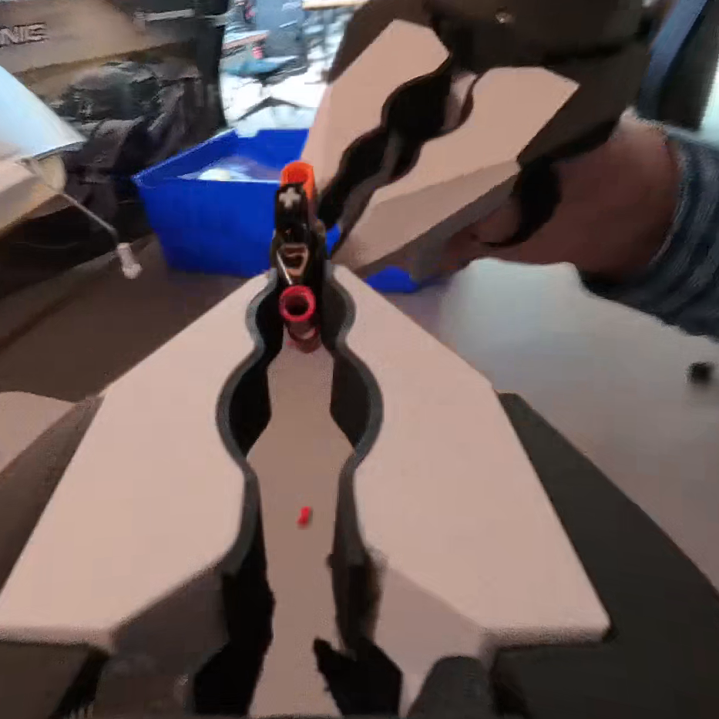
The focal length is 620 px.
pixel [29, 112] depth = 0.39 m
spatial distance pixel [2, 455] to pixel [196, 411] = 0.37 m
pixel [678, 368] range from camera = 0.45 m
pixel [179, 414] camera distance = 0.09 m
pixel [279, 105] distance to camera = 4.30 m
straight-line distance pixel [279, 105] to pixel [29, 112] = 4.25 m
